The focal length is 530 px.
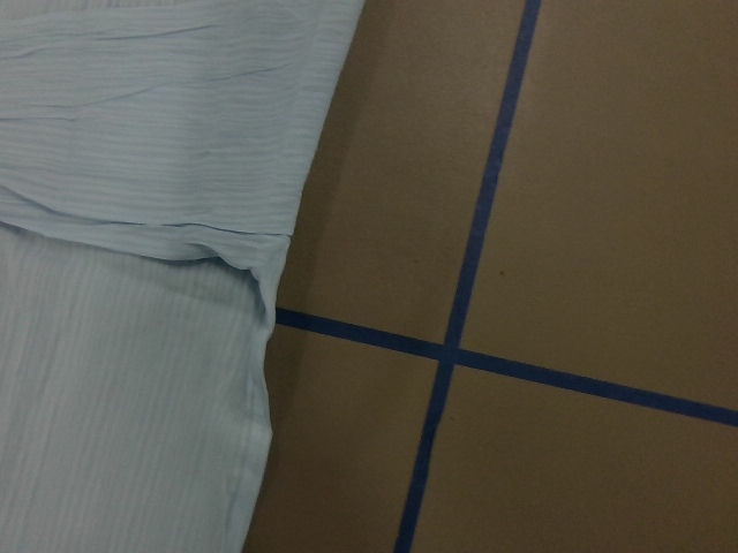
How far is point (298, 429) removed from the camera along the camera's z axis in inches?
12.68

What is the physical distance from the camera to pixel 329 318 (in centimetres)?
32.6

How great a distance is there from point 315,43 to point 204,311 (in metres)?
0.173

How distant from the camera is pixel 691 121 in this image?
0.344 m

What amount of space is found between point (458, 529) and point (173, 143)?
0.292 meters

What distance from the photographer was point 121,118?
324 mm

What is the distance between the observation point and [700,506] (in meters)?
0.332

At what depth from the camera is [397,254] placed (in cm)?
33.0

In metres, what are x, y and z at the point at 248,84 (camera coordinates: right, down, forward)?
(-0.075, -0.117, 0.328)

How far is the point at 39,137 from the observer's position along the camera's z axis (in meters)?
0.320

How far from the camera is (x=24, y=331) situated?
31.3 centimetres

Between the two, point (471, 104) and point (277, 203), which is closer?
point (277, 203)

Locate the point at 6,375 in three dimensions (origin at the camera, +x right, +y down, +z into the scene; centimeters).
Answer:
(-21.3, 5.9, 31.1)

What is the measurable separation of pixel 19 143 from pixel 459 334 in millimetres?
290

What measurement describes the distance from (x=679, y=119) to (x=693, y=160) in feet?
0.093

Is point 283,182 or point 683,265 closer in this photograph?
point 283,182

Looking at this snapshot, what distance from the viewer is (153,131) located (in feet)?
1.065

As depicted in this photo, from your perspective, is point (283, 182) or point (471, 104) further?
point (471, 104)

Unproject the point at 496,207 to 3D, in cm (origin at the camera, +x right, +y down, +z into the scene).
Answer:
(7.9, -4.2, 33.4)

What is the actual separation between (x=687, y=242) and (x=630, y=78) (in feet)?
0.366

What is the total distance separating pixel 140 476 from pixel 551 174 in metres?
0.310
